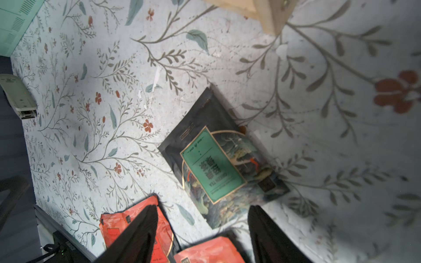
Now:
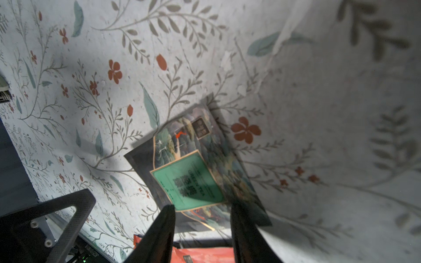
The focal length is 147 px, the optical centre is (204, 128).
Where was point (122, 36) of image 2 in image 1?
[102, 81]
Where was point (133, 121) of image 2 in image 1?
[105, 125]
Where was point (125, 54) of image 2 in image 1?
[103, 89]
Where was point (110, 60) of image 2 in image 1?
[96, 92]
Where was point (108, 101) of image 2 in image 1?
[94, 114]
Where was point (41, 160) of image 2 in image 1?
[47, 163]
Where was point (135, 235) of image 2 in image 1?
[102, 215]
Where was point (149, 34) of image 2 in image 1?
[113, 81]
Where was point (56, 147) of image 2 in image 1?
[59, 149]
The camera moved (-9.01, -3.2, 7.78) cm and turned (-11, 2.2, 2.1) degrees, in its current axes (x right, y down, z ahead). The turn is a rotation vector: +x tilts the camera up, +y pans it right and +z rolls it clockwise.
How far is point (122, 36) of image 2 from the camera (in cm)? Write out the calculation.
Same point in image 1: (102, 81)
Lens distortion: small, but non-square pixels can throw off triangulation
Depth ≈ 9.9 cm
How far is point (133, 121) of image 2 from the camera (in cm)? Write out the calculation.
Same point in image 1: (105, 125)
Lens distortion: small
Corrected for the turn = (105, 125) rotated by (11, -2.2, -2.1) degrees = (94, 100)
Shift in x = 94 − 133 = -39 px
Pixels from centre = 94 − 204 = -110 px
Depth = (focal length × move right − pixels from centre × move ahead) ÷ shift = (147 × (-9.01) − (-110) × 7.78) ÷ (-39) = (-1324.47 − (-855.8)) ÷ (-39) = -468.67 ÷ (-39) = 12.0 cm
